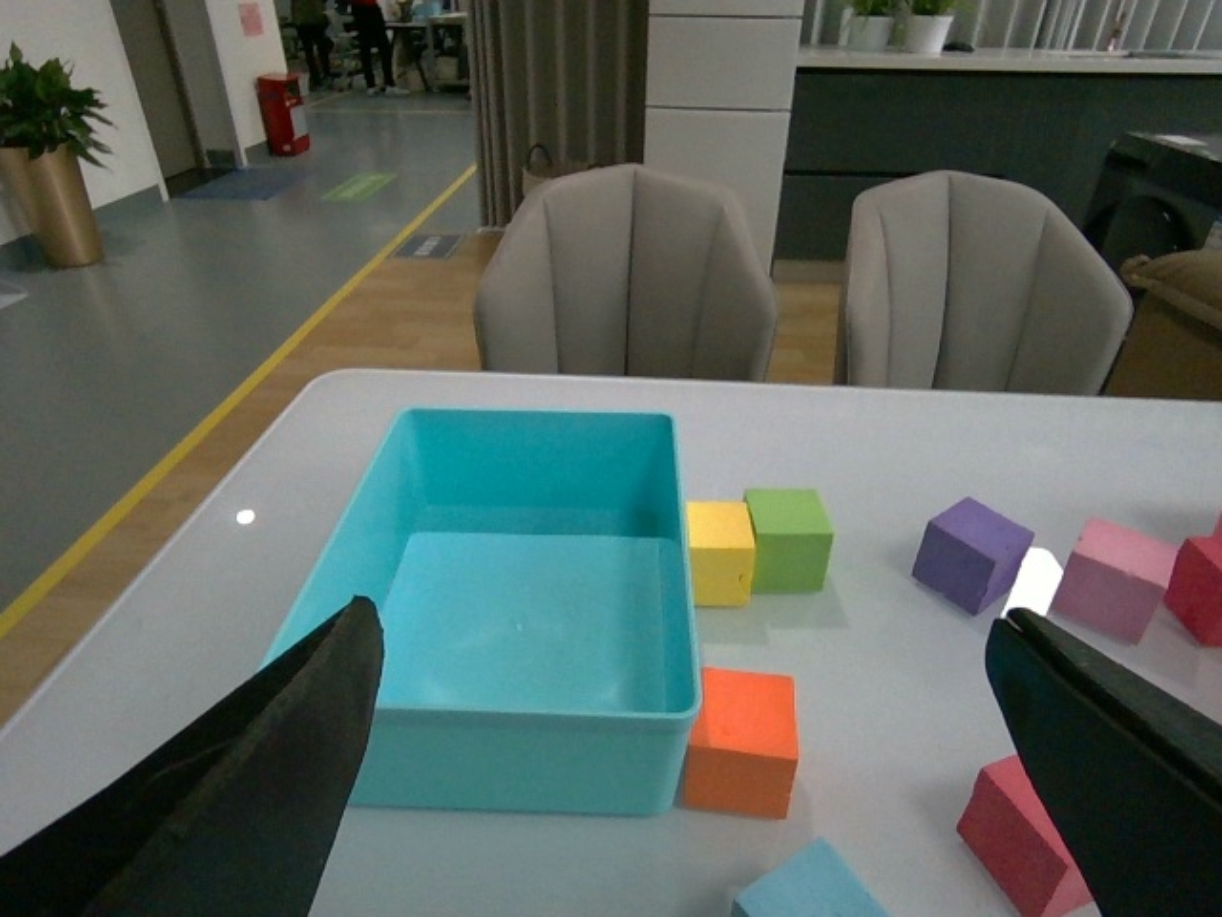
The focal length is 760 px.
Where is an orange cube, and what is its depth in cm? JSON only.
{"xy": [743, 738], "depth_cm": 41.8}
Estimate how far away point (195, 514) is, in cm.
69.1
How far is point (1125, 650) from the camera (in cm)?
56.0
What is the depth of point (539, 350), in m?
1.14
